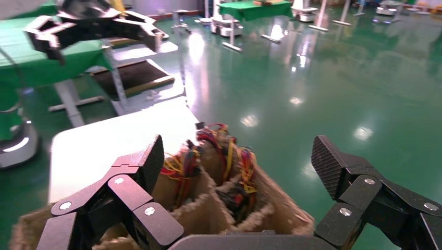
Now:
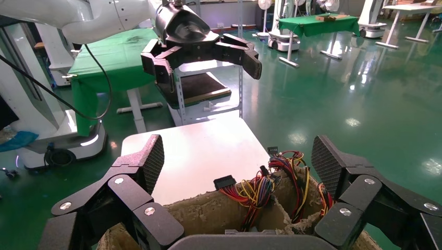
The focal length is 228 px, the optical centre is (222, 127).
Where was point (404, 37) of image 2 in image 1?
[332, 20]
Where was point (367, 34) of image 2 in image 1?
[302, 18]
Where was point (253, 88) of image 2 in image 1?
[201, 75]
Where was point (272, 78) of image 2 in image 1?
[219, 63]
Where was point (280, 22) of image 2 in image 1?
[220, 7]
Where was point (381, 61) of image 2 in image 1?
[316, 43]
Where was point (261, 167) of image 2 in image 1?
[188, 141]
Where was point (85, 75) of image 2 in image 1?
out of view
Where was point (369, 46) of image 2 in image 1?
[304, 29]
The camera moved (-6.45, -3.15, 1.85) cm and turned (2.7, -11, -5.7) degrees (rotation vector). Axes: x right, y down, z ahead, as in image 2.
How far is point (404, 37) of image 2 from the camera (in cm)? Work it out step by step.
Same point in image 1: (332, 20)
Lens distortion: small
With the camera's turn undone = (332, 20) rotated by (-2.7, 11, 5.7) degrees = (400, 35)
Shift in x = 400 - 404 = -4 px, too small to triangulate
Depth ~ 480.9 cm
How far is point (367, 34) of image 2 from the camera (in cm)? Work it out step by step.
Same point in image 1: (302, 18)
Lens distortion: small
With the camera's turn undone = (302, 18) rotated by (-2.7, 11, 5.7) degrees = (364, 32)
Shift in x = 364 - 367 = -3 px, too small to triangulate
Depth ~ 497.6 cm
